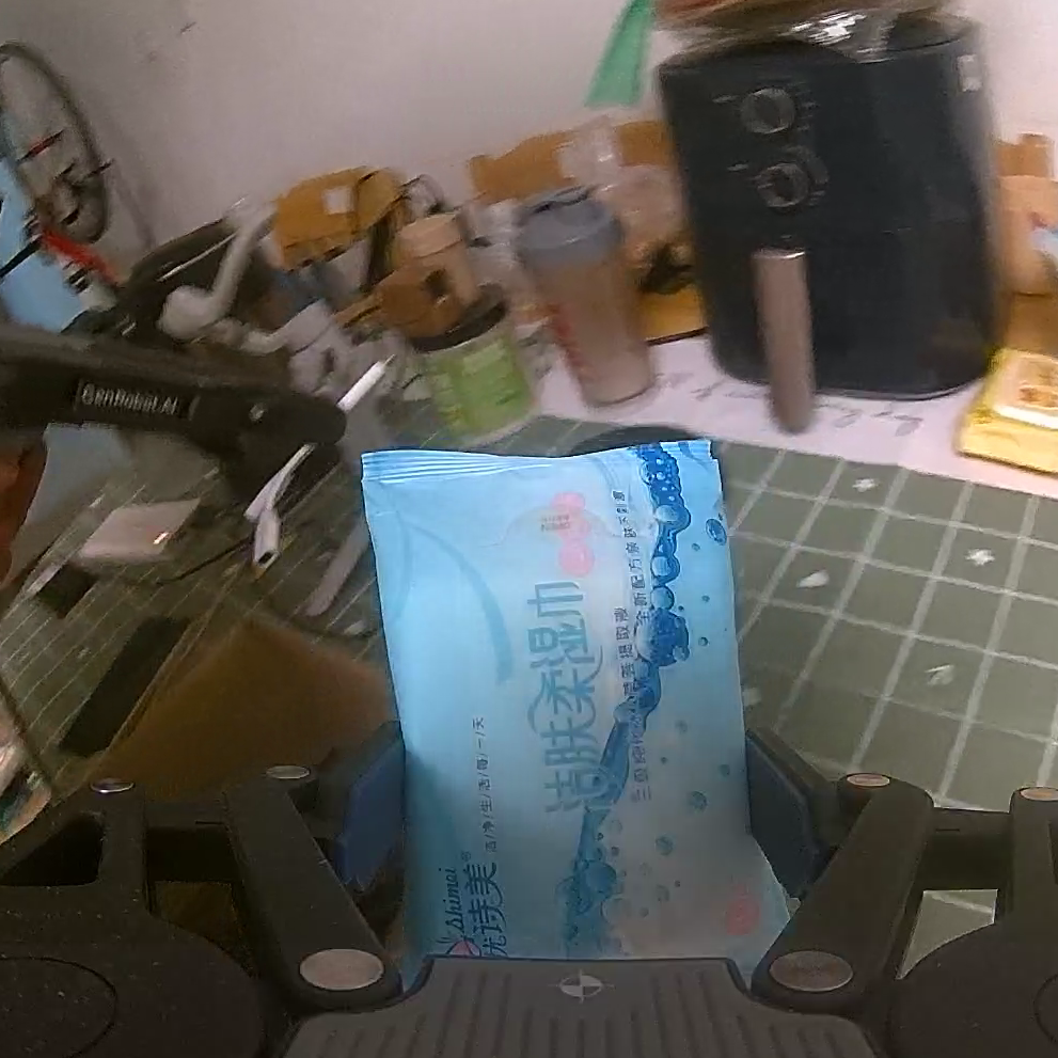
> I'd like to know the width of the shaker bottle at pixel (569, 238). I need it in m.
0.070
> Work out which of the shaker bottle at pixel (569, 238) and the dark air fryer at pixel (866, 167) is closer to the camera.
dark air fryer
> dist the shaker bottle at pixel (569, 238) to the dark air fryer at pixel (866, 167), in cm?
22.6
